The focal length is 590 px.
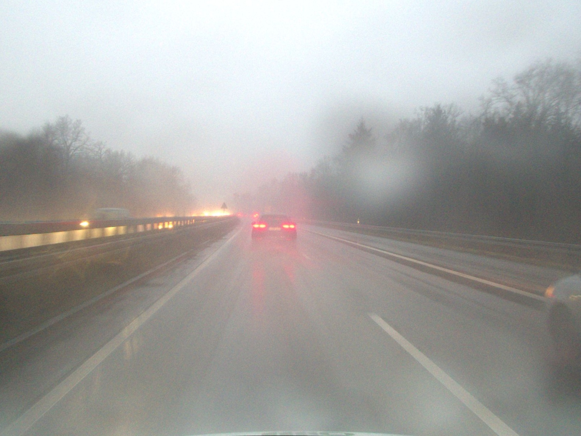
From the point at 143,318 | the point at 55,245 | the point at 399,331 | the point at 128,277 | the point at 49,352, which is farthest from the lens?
the point at 128,277

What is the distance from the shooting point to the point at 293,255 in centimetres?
2268

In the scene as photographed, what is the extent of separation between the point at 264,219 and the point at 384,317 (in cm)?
1408

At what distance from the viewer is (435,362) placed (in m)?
6.35

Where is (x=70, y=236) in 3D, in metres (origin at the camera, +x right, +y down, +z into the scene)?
(-4.56, 0.36, 12.05)

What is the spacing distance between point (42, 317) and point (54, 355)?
145 centimetres

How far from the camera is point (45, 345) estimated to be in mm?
7022

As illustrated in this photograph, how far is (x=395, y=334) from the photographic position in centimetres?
777

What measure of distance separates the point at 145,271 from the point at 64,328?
618 centimetres

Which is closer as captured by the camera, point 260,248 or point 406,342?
point 406,342

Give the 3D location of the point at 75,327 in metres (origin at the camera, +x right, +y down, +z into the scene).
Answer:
(-2.99, 1.45, 8.09)

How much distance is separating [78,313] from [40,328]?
55.3 inches

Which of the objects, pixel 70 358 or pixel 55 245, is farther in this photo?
pixel 55 245

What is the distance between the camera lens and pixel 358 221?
58.6 meters

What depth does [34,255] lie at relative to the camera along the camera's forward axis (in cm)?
909

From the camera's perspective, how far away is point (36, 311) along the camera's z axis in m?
7.91

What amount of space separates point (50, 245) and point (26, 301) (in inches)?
110

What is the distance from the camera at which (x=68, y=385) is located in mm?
5321

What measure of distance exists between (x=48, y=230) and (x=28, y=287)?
217cm

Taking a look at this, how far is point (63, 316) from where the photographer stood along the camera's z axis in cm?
802

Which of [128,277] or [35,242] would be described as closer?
[35,242]

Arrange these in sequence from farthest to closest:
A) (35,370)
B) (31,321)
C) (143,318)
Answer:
(143,318), (31,321), (35,370)

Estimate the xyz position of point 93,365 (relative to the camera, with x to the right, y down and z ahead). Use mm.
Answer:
(-2025, 1445, 5987)
